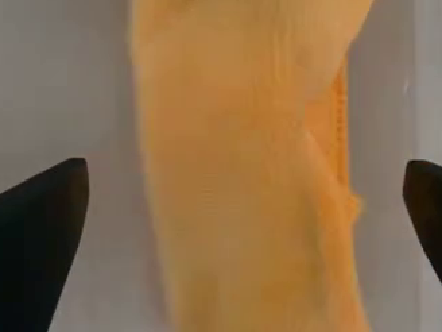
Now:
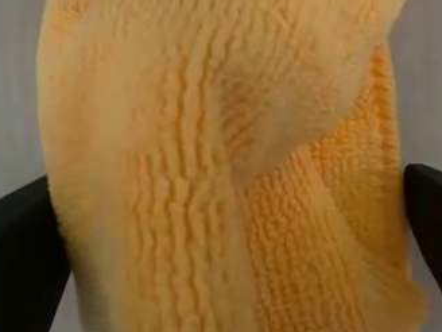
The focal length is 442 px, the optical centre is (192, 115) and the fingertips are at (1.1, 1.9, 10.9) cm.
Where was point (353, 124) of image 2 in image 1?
[326, 102]
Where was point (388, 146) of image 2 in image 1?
[341, 120]
